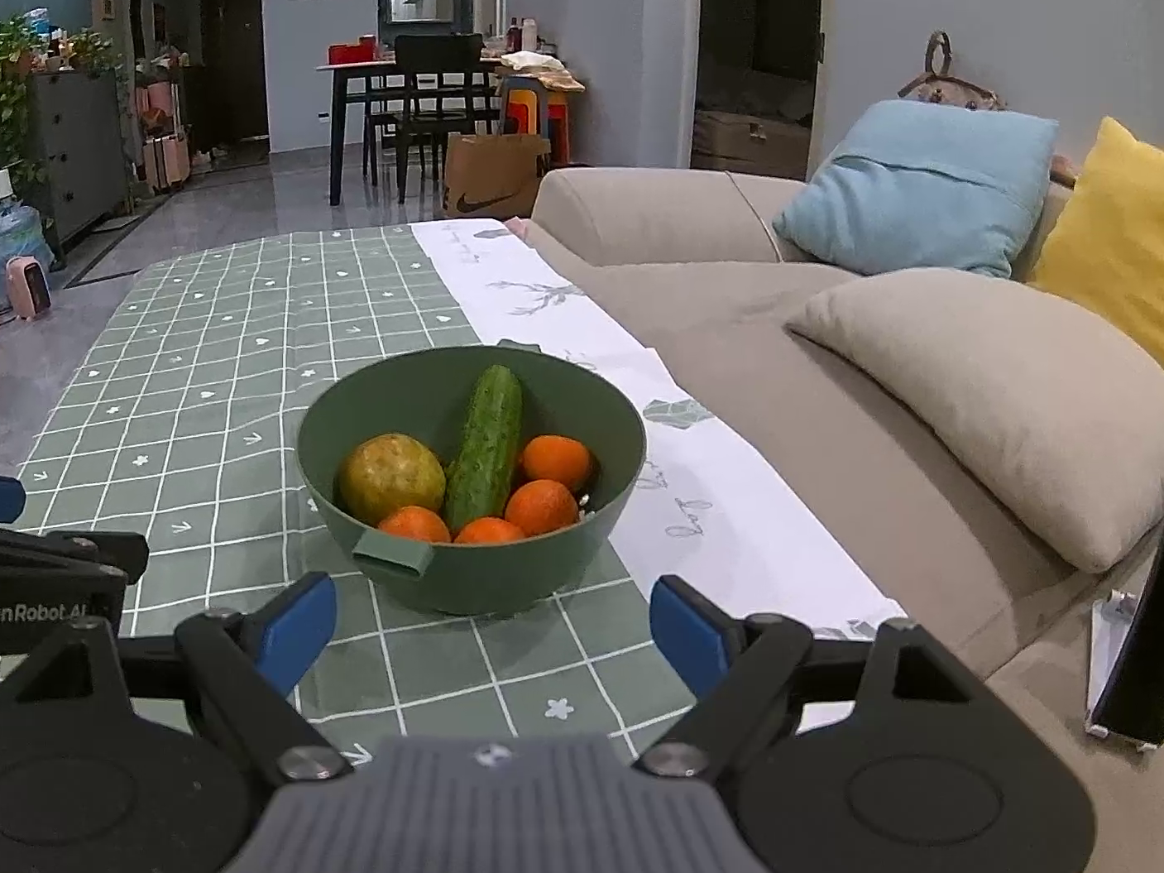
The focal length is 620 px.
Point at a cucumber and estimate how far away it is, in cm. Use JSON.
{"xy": [484, 443], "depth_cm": 37.4}
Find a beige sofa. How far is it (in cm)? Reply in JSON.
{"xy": [793, 341], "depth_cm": 60.9}
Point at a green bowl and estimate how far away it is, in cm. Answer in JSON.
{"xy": [610, 417], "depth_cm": 37.4}
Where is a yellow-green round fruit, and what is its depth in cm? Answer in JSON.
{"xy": [393, 474], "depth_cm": 34.5}
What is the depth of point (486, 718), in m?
0.274
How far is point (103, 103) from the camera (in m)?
2.657
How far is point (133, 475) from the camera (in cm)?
42.6
